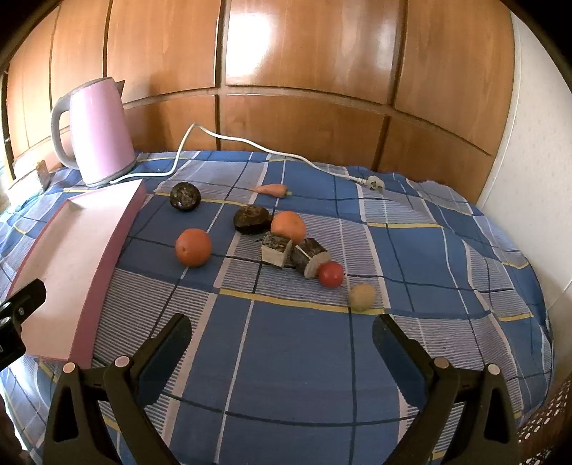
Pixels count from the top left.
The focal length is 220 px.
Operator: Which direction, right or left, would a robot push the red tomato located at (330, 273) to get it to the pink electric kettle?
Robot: left
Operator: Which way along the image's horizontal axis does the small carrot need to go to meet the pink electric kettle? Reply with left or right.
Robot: left
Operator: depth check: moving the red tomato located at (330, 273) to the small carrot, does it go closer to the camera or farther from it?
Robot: farther
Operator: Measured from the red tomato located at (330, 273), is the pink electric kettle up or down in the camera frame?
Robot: up
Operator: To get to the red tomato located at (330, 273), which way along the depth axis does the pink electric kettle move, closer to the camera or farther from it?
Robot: closer
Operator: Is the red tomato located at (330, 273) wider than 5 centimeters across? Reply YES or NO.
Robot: NO.
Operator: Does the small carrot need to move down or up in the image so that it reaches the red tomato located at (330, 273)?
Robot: down
